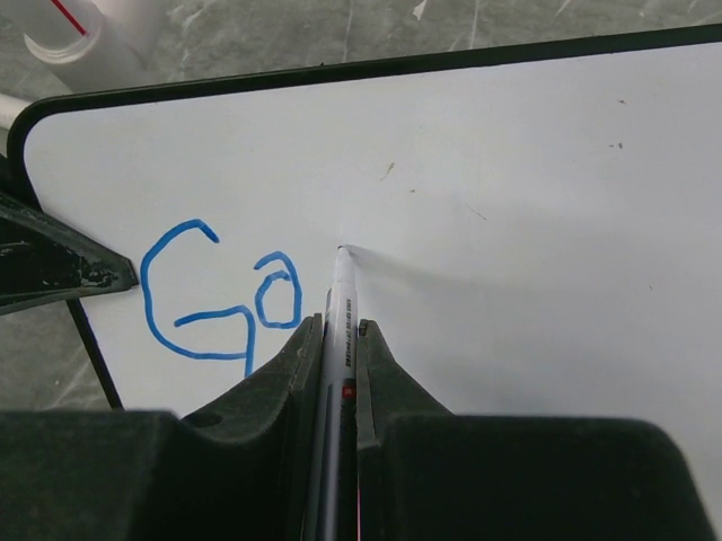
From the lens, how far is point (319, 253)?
19.8 cm

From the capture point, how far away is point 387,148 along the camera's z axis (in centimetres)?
18.0

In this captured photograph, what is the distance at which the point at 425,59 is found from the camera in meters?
0.167

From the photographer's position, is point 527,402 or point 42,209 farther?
point 527,402

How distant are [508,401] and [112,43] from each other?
24.1 centimetres

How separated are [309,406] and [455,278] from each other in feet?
0.390

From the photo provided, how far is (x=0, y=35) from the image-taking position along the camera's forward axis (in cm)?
41.4

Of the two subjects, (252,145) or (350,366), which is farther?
(252,145)

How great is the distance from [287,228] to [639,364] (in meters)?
0.167

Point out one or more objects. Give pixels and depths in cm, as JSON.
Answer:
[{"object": "whiteboard", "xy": [607, 203], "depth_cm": 19.0}, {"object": "marker", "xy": [340, 287], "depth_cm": 15.9}]

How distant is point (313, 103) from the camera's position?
0.567ft

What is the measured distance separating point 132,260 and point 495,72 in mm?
157

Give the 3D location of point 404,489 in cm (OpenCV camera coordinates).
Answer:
(0.3, 1.4, 3.2)

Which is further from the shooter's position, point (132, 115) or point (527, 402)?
point (527, 402)

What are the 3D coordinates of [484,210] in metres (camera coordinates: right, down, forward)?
(0.048, -0.024, 0.191)

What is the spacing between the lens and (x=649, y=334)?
0.213 metres

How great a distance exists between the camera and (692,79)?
17.1 cm

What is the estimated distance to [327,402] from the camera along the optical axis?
0.343ft
